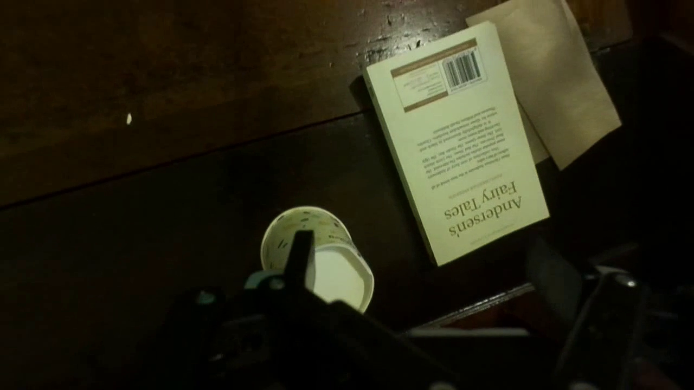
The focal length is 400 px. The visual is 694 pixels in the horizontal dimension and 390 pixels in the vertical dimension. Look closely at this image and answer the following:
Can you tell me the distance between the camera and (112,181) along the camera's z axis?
0.331m

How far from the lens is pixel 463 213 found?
14.97 inches

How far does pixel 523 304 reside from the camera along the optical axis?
42.3cm

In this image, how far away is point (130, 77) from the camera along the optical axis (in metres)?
0.337

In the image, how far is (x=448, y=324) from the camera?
40.8 centimetres

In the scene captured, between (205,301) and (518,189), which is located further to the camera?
(518,189)

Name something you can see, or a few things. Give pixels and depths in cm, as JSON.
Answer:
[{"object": "cup", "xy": [341, 277], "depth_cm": 26.9}]

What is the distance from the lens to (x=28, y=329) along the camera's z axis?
1.061 ft

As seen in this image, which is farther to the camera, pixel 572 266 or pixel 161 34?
pixel 161 34

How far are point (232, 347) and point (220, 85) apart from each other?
11.42 inches

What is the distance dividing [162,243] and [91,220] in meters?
0.058

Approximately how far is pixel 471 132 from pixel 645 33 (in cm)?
25.0

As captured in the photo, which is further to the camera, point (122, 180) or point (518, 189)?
point (518, 189)

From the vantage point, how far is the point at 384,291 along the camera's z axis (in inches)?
15.41

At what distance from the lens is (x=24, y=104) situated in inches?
12.62

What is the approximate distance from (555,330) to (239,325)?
37.2 cm

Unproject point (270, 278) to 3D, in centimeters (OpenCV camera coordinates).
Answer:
(-2.3, 2.4, 11.7)

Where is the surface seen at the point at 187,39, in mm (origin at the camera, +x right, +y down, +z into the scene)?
(-142, -138, 347)
